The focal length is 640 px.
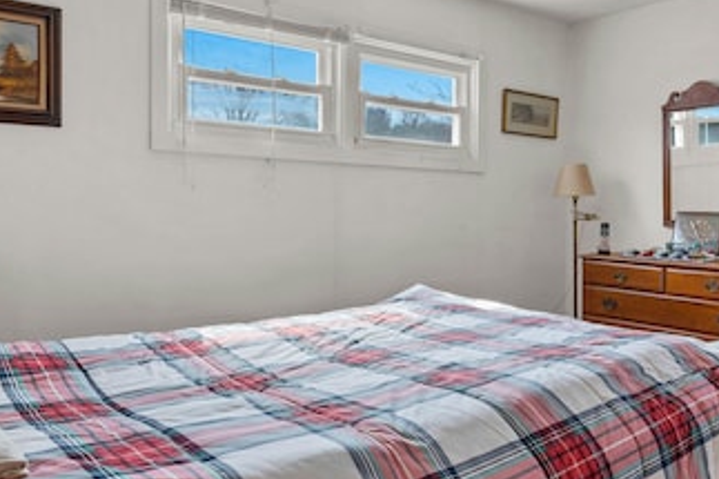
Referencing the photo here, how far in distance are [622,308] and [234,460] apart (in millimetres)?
3150

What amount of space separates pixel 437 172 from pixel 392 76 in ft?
2.02

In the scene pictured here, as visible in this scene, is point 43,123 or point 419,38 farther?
point 419,38

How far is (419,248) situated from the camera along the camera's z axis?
3.72 metres

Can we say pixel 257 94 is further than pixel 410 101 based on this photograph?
No

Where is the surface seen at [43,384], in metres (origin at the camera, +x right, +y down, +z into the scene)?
(-0.66, 0.30, 1.42)

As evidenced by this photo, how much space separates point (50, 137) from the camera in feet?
8.60

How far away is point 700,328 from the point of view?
3221 millimetres

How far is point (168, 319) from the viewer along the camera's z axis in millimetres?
2910

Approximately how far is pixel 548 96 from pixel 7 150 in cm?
326

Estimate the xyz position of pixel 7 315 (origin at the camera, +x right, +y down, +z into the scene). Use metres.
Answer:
(-1.33, 0.28, 2.57)

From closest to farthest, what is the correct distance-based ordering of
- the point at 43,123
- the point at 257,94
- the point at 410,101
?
1. the point at 43,123
2. the point at 257,94
3. the point at 410,101

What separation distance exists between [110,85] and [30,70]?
0.30 meters

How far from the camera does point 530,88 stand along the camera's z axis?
4.23m

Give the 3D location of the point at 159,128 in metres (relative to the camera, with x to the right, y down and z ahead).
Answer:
(-0.86, -0.49, 2.85)

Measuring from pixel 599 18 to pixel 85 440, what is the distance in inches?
166

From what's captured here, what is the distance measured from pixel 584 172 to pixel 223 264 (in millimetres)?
2344

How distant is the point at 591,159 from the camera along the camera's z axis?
436 cm

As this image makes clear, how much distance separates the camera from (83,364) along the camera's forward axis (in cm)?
159

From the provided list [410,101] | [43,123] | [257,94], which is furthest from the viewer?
[410,101]

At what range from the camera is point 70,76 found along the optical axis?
2.65 m

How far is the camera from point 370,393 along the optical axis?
1331mm

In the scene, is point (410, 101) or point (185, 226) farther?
point (410, 101)
